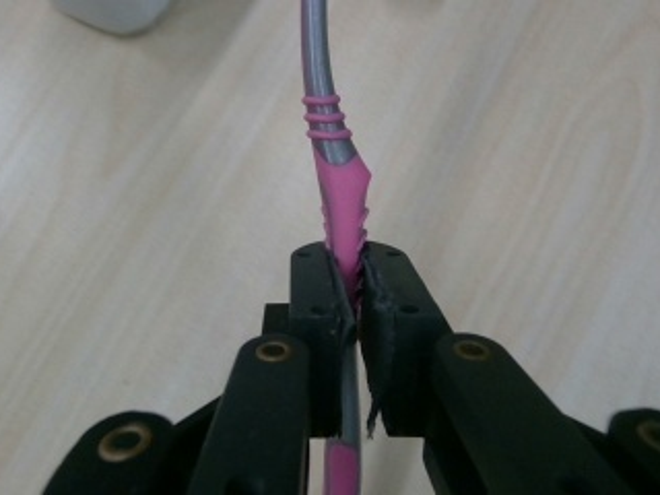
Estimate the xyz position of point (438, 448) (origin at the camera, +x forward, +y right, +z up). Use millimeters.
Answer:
(73, 17, -32)

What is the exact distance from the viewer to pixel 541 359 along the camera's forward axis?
0.167 meters

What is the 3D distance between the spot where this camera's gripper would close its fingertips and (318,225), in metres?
0.073

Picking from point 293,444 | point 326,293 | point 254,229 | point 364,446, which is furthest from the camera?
point 254,229

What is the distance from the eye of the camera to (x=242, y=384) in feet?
0.206

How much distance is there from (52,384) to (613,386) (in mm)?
214

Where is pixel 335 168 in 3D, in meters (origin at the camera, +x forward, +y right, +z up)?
(0.093, 0.001, 0.016)

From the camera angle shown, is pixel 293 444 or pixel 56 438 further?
pixel 56 438

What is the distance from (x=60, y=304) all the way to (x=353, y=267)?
14.6 centimetres

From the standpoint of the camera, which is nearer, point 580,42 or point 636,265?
point 636,265

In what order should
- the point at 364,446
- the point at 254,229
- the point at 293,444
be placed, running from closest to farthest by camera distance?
the point at 293,444 < the point at 364,446 < the point at 254,229

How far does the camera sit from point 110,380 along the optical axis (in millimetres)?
174

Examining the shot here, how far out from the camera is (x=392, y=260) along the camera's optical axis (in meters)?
0.097

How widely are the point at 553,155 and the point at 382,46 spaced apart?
0.286 feet

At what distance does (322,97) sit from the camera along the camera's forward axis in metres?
0.092

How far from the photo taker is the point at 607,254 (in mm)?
175

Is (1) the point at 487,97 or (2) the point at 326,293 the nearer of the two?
(2) the point at 326,293

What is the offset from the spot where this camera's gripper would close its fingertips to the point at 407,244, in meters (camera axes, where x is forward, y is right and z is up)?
(0.066, 0.026, 0.009)

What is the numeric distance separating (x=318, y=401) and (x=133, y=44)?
20.4 cm

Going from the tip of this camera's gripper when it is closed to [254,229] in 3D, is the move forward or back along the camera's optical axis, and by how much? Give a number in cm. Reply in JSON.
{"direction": "forward", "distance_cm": 7.1}

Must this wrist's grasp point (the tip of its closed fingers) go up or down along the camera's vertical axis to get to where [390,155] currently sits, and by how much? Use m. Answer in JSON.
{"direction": "up", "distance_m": 0.046}

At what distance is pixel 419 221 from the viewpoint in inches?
7.16

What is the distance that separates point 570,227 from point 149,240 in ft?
0.559

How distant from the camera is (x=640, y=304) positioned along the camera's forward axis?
0.557 ft

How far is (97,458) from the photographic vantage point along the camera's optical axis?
0.172 feet

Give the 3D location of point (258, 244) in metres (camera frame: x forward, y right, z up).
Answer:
(0.184, -0.029, 0.001)

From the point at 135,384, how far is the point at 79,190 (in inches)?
3.52
